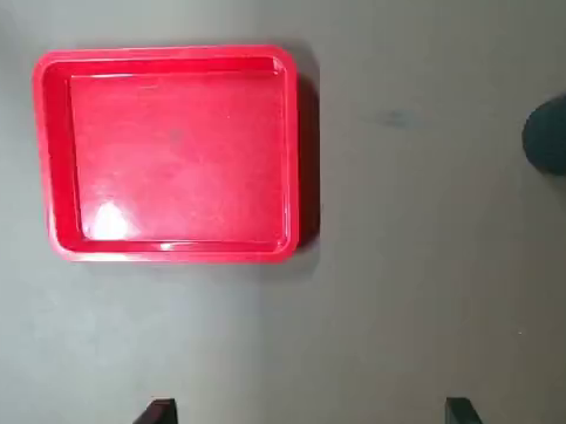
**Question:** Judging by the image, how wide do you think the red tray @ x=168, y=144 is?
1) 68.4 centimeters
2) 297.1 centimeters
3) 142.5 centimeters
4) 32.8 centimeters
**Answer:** 4

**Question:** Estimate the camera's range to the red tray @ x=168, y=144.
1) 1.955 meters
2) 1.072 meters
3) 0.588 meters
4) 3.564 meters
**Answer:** 3

